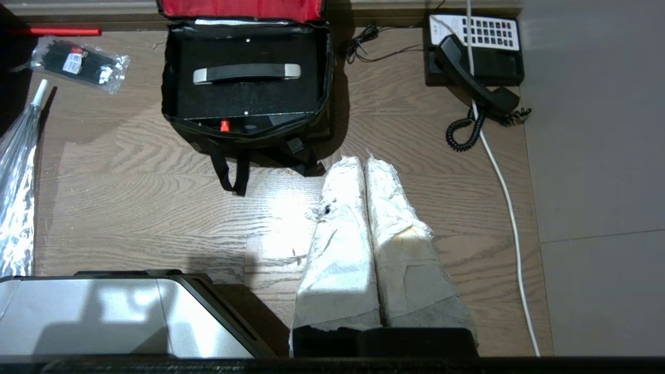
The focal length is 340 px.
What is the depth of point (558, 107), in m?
0.630
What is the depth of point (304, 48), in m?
0.636
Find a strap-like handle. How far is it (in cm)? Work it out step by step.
Pixel: (245, 71)
Edge pixels: (193, 75), (300, 69)
Apparent span = √((300 - 193)² + (75 - 69)²) = 107 px
Physical span ≈ 19.9 cm
Distance from the camera = focal length × physical span / apparent span = 340 × 19.9 / 107 = 63.2 cm
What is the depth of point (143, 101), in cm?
78.0
